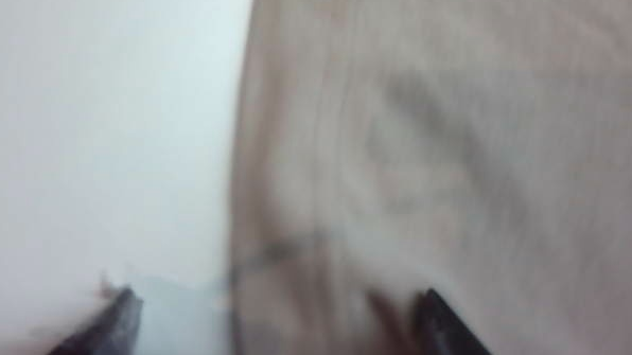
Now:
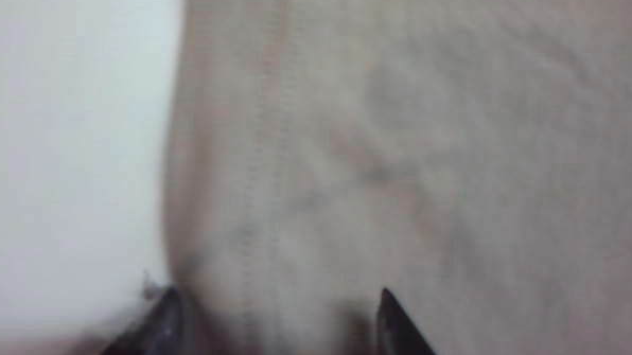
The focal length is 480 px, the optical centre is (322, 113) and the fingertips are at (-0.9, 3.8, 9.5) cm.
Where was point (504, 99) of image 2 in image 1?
[549, 61]
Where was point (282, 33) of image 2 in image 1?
out of view
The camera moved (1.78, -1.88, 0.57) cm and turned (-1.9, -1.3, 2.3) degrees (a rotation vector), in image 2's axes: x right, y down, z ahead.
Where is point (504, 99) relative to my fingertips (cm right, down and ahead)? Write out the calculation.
In image 1: (549, 61)
Lens distortion: small
With the camera's turn undone = (549, 61) rotated by (1.9, 1.3, -2.3) degrees = (561, 35)
Parallax in y = 35 - 99 = -64 px
Pixels from centre = 35 - 113 = -78 px
Depth = (focal length * move down - pixels from centre * move ahead) / parallax = (480 * (-1.88) - (-78) * 0.57) / (-64) = (-902.4 - (-44.46)) / (-64) = -857.94 / (-64) = 13.4 cm
Right of the camera = (x - centre x) * depth / focal length = (504 - 322) * 13.4 / 480 = 5.1 cm
Down from the camera = (y - centre y) * depth / focal length = (99 - 113) * 13.4 / 480 = -0.4 cm
Offset = (right, down, depth) - fingertips = (5.1, -0.4, 13.4) - (-0.9, 3.8, 9.5) = (6.0, -4.2, 3.9) cm
Between the fingers? no
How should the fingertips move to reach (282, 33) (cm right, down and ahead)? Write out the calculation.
In image 1: out of view, so can't triangulate
Depth by eye ~ 11.9 cm
Right of the camera = (x - centre x) * depth / focal length = (282 - 322) * 11.9 / 480 = -1.0 cm
Down from the camera = (y - centre y) * depth / focal length = (33 - 113) * 11.9 / 480 = -2.0 cm
Offset = (right, down, depth) - fingertips = (-1.0, -2.0, 11.9) - (-0.9, 3.8, 9.5) = (-0.1, -5.8, 2.4) cm
Between the fingers? no
